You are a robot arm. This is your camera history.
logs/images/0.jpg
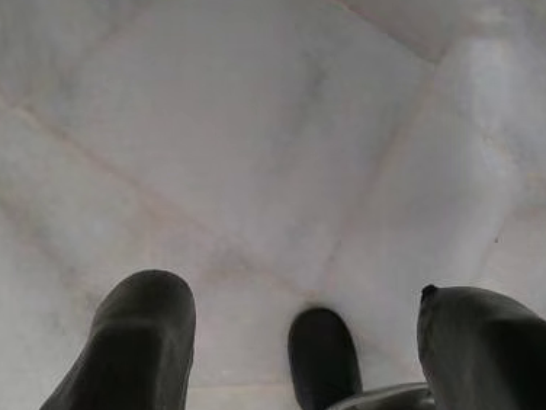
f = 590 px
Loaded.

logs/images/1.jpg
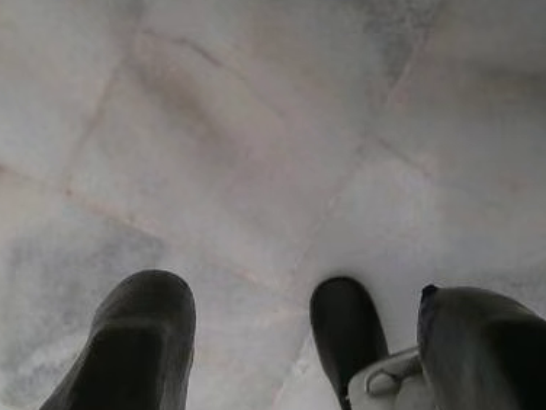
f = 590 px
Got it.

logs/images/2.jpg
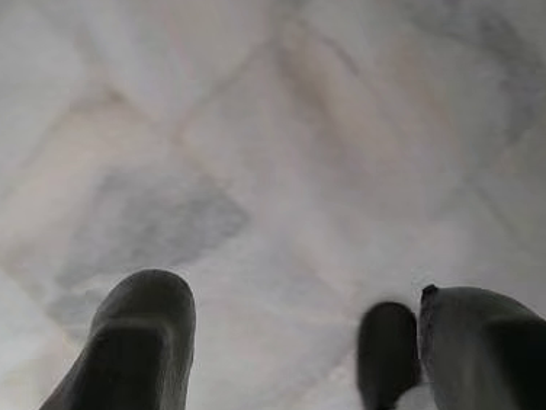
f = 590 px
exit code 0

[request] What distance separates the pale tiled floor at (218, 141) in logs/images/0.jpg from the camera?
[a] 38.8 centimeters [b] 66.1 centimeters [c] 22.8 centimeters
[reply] [b] 66.1 centimeters
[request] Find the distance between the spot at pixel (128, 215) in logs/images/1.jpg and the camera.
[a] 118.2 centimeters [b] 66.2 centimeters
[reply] [b] 66.2 centimeters
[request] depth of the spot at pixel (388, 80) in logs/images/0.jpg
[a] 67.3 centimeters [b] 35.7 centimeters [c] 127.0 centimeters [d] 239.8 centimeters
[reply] [a] 67.3 centimeters
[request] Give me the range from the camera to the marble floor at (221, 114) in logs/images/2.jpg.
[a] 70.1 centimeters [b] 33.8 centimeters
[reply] [a] 70.1 centimeters
